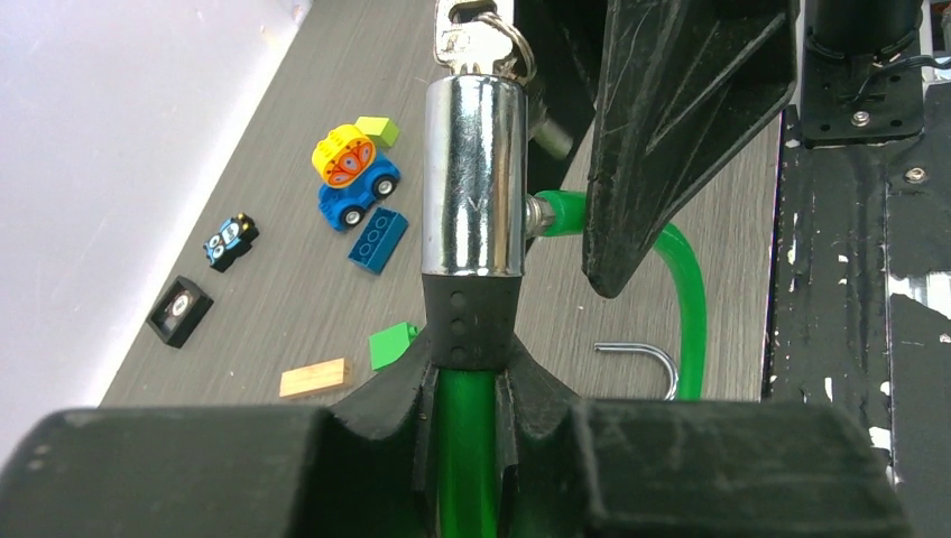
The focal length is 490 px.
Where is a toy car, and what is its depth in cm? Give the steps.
Position in the image: (225, 246)
Edge pixels: (208, 259), (252, 221)
Span in pixels = sqrt((252 - 208)^2 + (259 - 221)^2) = 58 px
Physical span: about 7.2 cm
Distance from the camera = focal length * physical span / span in pixels = 490 * 7.2 / 58 = 60.8 cm
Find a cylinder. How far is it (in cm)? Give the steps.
Position in the image: (477, 103)
Edge pixels: (472, 275), (477, 75)
Span in pixels = sqrt((477 - 472)^2 + (275 - 75)^2) = 200 px
Physical span: about 3.8 cm
Distance from the camera = focal length * physical span / span in pixels = 490 * 3.8 / 200 = 9.3 cm
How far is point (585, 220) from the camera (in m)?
0.12
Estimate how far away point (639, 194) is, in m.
0.11
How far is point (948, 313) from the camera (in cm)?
28.1
